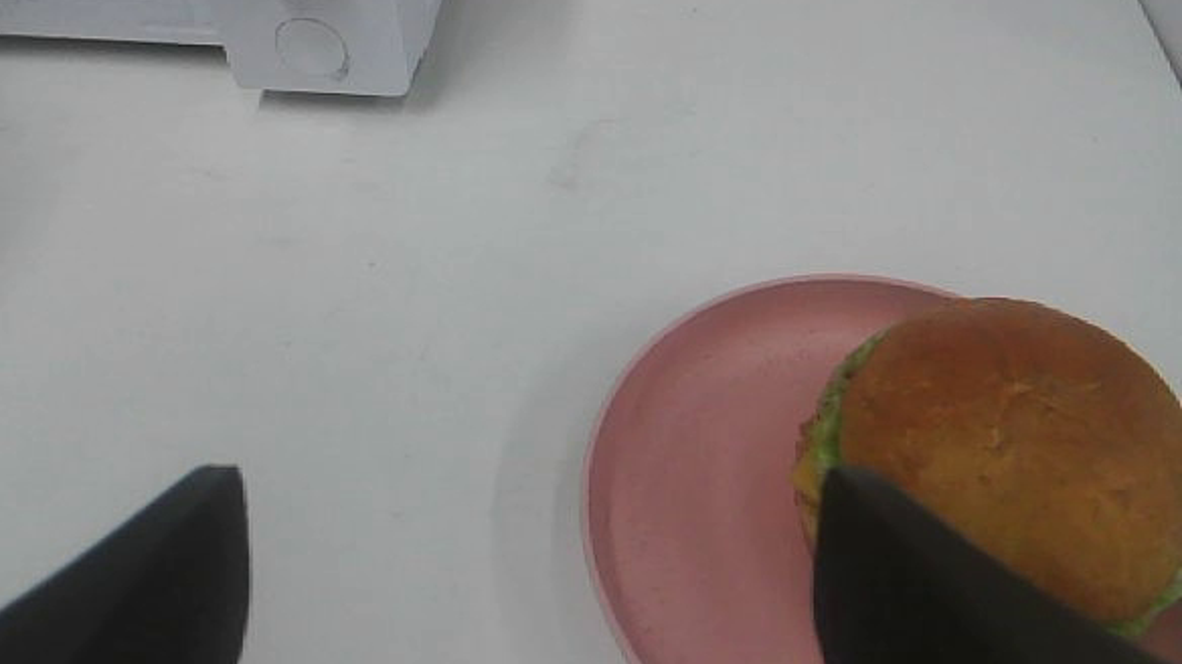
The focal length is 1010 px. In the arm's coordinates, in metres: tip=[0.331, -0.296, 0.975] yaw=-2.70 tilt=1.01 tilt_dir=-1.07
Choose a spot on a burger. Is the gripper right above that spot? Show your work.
Burger: pixel (1010, 444)
Spot straight below the gripper: below the picture
Gap right in the picture ~ 0.118 m
Gap up in the picture ~ 0.079 m
Picture right, in the arm's axes = (cos(yaw), sin(yaw)) = (cos(-2.70), sin(-2.70)) = (-0.904, -0.427)
Picture up, in the arm's axes = (-sin(yaw), cos(yaw)) = (0.427, -0.904)
Move = gap right * picture right + gap up * picture up = 0.118 * (-0.904, -0.427) + 0.079 * (0.427, -0.904) = (-0.073, -0.122) m
Goal = tip + move = (0.331, -0.296) + (-0.073, -0.122) = (0.258, -0.418) m
Length of the move = sqrt((-0.073)**2 + (-0.122)**2) = 0.142 m
Lined up (within 0.02 m)? 0.142 >= 0.02, so no
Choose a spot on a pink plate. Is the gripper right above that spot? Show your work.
Pink plate: pixel (697, 496)
Spot straight below the gripper: below the picture
Gap right in the picture ~ 0.042 m
Gap up in the picture ~ 0.110 m
Picture right, in the arm's axes = (cos(yaw), sin(yaw)) = (cos(-2.70), sin(-2.70)) = (-0.904, -0.427)
Picture up, in the arm's axes = (-sin(yaw), cos(yaw)) = (0.427, -0.904)
Move = gap right * picture right + gap up * picture up = 0.042 * (-0.904, -0.427) + 0.110 * (0.427, -0.904) = (0.009, -0.117) m
Goal = tip + move = (0.331, -0.296) + (0.009, -0.117) = (0.340, -0.413) m
Length of the move = sqrt(0.009**2 + (-0.117)**2) = 0.117 m
Lined up (within 0.02 m)? 0.117 >= 0.02, so no
